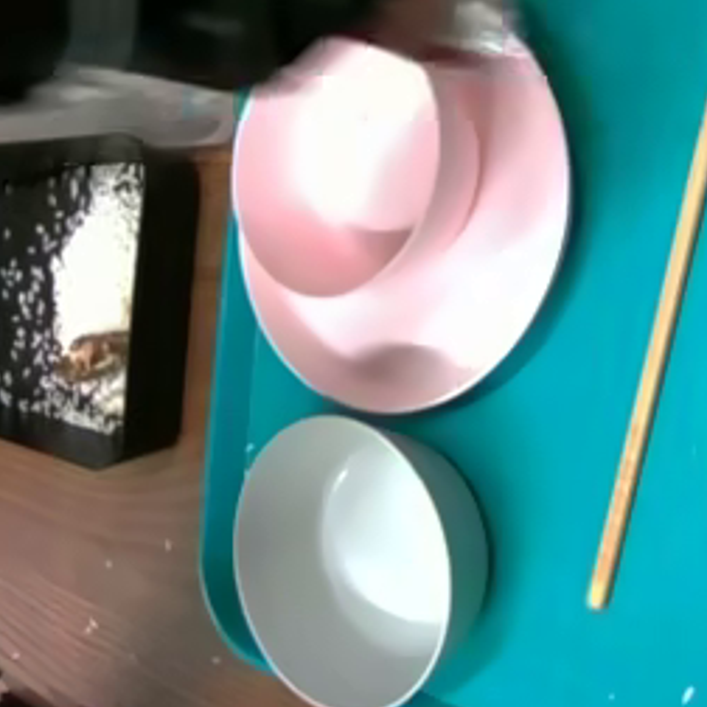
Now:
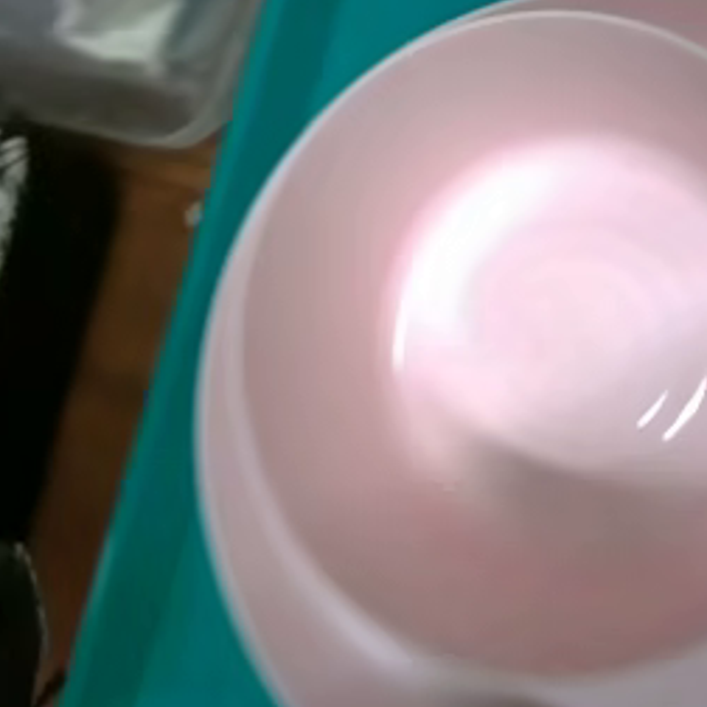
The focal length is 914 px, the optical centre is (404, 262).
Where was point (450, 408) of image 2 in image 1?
[346, 222]
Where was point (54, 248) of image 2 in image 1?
[166, 206]
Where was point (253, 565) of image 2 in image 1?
[275, 324]
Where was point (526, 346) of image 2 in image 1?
[374, 183]
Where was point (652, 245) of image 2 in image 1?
[412, 118]
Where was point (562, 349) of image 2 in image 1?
[389, 179]
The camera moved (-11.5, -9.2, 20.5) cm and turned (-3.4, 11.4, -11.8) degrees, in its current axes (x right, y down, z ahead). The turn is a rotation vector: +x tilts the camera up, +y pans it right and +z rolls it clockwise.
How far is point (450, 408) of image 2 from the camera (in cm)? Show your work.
In image 1: (346, 222)
Lens distortion: small
Corrected for the turn = (346, 222) rotated by (3.4, -11.4, 11.8) degrees = (175, 135)
Disparity in x = 175 - 450 = -275 px
Pixels from centre = 175 - 404 = -229 px
Depth = (focal length × move right - pixels from centre × move ahead) / disparity = (914 × (-11.5) - (-229) × 20.5) / (-275) = (-10511 - (-4694.5)) / (-275) = -5816.5 / (-275) = 21.2 cm
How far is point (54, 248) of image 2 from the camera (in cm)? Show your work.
In image 1: (166, 206)
Lens distortion: small
Corrected for the turn = (166, 206) rotated by (3.4, -11.4, 11.8) degrees = (-19, 74)
Disparity in y = 74 - 248 = -174 px
Pixels from centre = 74 - 262 = -188 px
Depth = (focal length × move down - pixels from centre × move ahead) / disparity = (914 × (-9.2) - (-188) × 20.5) / (-174) = (-8408.8 - (-3854)) / (-174) = -4554.8 / (-174) = 26.2 cm
